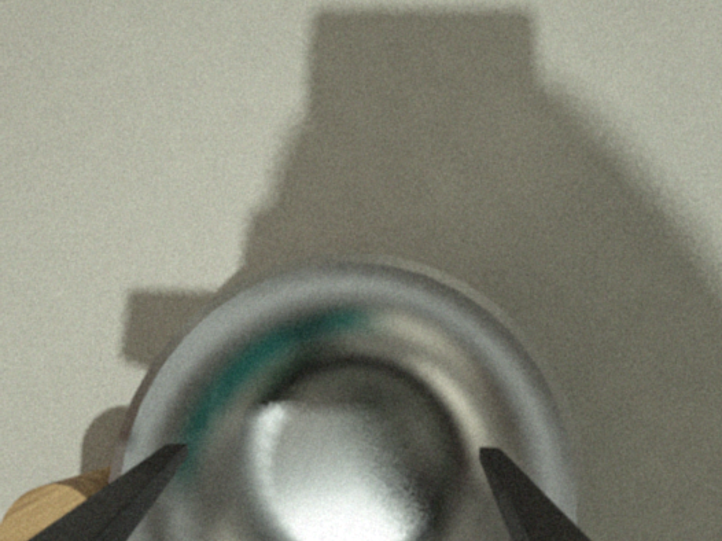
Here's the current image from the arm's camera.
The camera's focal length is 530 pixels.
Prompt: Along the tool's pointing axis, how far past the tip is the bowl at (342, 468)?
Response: 0.7 inches

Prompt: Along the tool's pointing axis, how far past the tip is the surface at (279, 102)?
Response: 2.5 inches

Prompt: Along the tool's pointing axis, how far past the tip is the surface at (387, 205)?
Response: 2.0 inches

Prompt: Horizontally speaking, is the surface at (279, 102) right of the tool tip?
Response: No

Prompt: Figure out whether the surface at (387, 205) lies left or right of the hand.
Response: Right

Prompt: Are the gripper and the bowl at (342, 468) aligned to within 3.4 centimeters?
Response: Yes

